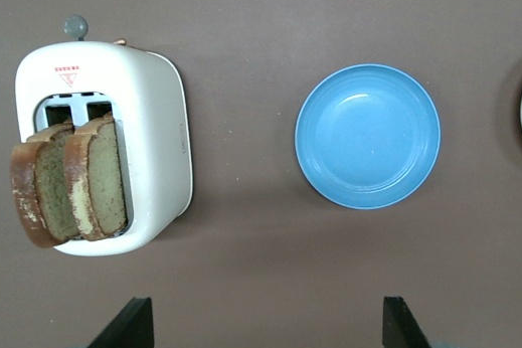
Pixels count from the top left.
**For alignment with the white toaster located at 79,80, would you move the gripper left or right?**
Left.

**Do you know how far the fingertips are from the bread slice located at 39,188? Report lengths in meters.**
0.267 m.

**To line the hand up with the blue plate located at 367,129, how far left or right, and how far up or down? Report lengths in meters.**
Right 0.113 m, up 0.069 m.

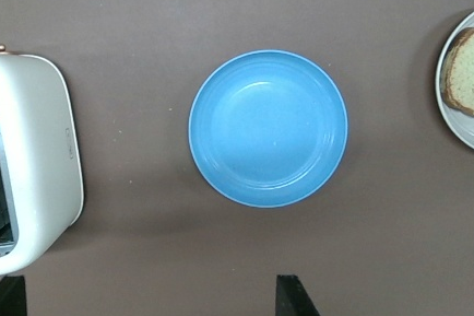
**For alignment with the toaster located at 2,103, would you move the gripper left or right?**
Left.

**Do you know how far the fingertips are from the blue plate located at 269,119? Report lengths in meters.**
0.407 m.

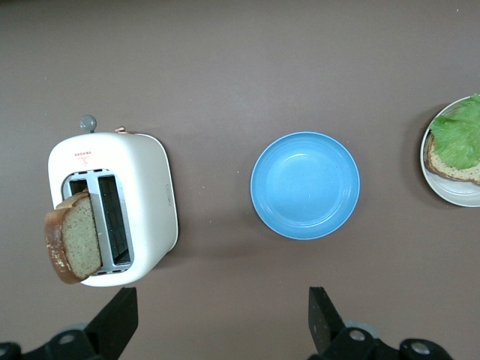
**For alignment with the bread slice located at 70,230, would you move the gripper left or right?**
Left.

**Do you know how far the fingertips are from the plate located at 305,178? Report lengths in meters.**
0.408 m.

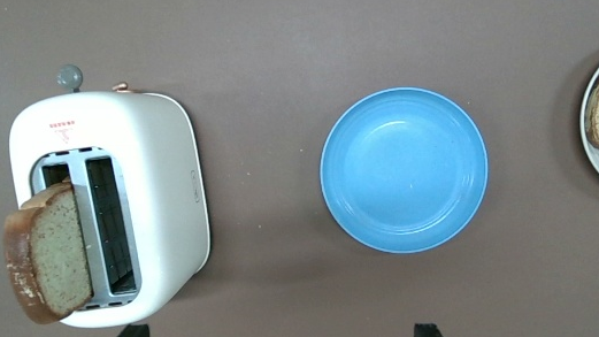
**For alignment with the blue plate located at 404,160, would you move the gripper left or right?**
Right.

**Do you know how far the fingertips are from the bread slice located at 44,239? Report lengths in meters.**
0.283 m.

